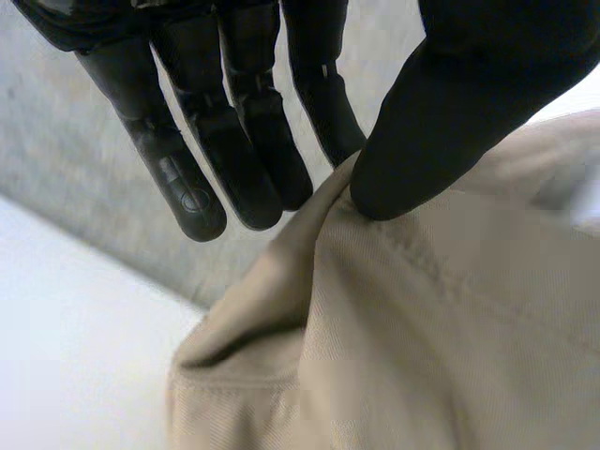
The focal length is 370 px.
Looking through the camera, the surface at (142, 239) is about 52 cm away.
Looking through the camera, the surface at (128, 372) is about 36 cm away.
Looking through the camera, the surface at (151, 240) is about 52 cm away.
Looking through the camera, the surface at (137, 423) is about 32 cm away.
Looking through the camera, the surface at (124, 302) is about 44 cm away.
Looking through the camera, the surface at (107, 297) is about 43 cm away.
